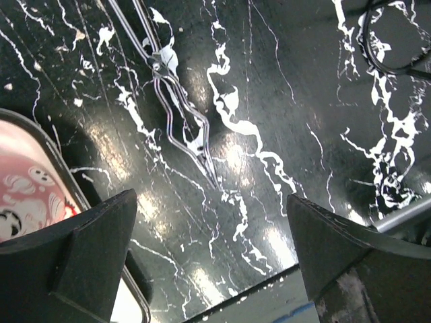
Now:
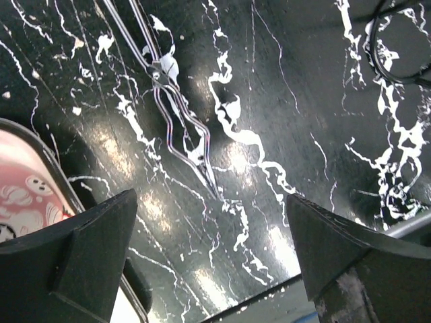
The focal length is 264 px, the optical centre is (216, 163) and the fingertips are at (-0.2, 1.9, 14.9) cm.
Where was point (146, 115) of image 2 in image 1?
[146, 106]
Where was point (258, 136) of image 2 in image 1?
[256, 127]
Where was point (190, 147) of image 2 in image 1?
[189, 138]
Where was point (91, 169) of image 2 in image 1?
[92, 161]
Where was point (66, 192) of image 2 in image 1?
[68, 183]
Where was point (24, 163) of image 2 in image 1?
[25, 154]
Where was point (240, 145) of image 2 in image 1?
[239, 136]
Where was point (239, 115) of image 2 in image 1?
[237, 106]
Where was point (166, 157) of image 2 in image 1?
[166, 147]
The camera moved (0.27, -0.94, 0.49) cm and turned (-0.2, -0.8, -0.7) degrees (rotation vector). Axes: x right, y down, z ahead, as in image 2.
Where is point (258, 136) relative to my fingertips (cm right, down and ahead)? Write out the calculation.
Same point in image 1: (256, 127)
Lens distortion: small
Without the rotation = (256, 127) rotated by (0.2, 0.8, 0.7) degrees = (260, 126)
Parallax in y = 126 - 136 = -10 px
Pixels from centre = 126 - 163 = -37 px
Depth = (focal length * move down - pixels from centre * move ahead) / parallax = (264 * (-0.94) - (-37) * 0.49) / (-10) = (-248.16 - (-18.13)) / (-10) = -230.03 / (-10) = 23.0 cm
Right of the camera = (x - centre x) * depth / focal length = (258 - 216) * 23.0 / 264 = 3.7 cm
Down from the camera = (y - centre y) * depth / focal length = (136 - 163) * 23.0 / 264 = -2.4 cm
From the fingertips = (right, down, depth) - fingertips = (3.7, -2.4, 23.0) - (-0.2, 1.9, 14.9) = (3.9, -4.3, 8.1) cm
Is that point where the fingertips would close? no
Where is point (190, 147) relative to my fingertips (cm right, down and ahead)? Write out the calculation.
Same point in image 1: (189, 138)
Lens distortion: small
Without the rotation = (189, 138) rotated by (0.2, 0.8, 0.7) degrees = (193, 137)
Parallax in y = 137 - 147 = -10 px
Pixels from centre = 137 - 163 = -26 px
Depth = (focal length * move down - pixels from centre * move ahead) / parallax = (264 * (-0.94) - (-26) * 0.49) / (-10) = (-248.16 - (-12.74)) / (-10) = -235.42 / (-10) = 23.5 cm
Right of the camera = (x - centre x) * depth / focal length = (190 - 216) * 23.5 / 264 = -2.3 cm
Down from the camera = (y - centre y) * depth / focal length = (147 - 163) * 23.5 / 264 = -1.4 cm
From the fingertips = (right, down, depth) - fingertips = (-2.3, -1.4, 23.5) - (-0.2, 1.9, 14.9) = (-2.1, -3.3, 8.6) cm
Is that point where the fingertips would close? no
